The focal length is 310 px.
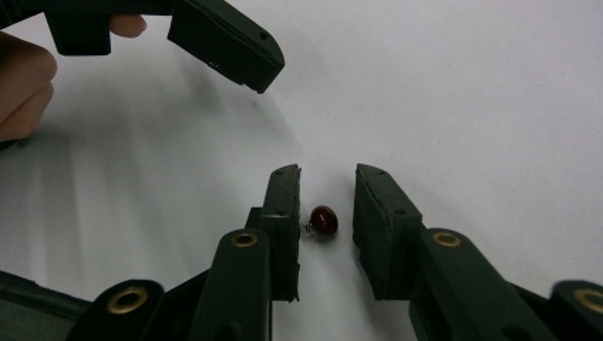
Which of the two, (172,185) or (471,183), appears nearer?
(471,183)

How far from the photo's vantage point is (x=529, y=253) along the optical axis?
0.10 metres

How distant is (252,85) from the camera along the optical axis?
0.405 feet

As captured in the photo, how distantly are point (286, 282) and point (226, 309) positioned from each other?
0.082ft

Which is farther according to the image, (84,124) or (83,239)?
(84,124)

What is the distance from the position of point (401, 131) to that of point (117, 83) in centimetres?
15.2

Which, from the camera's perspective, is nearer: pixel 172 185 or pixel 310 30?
pixel 172 185

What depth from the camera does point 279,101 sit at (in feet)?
0.47

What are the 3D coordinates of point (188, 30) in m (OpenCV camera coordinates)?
(-0.040, -0.049, 0.108)

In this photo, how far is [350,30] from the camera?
15.5cm

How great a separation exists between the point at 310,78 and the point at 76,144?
122 millimetres

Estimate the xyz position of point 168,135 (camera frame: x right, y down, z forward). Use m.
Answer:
(-0.062, -0.016, 0.145)

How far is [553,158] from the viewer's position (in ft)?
0.35

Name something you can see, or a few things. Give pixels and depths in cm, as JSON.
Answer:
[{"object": "small dark red bead", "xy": [323, 220], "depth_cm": 10.2}]

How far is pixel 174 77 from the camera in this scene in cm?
16.3

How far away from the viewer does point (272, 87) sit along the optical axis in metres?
0.15

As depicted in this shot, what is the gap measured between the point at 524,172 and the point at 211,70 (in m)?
0.14

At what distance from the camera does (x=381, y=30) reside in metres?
0.15
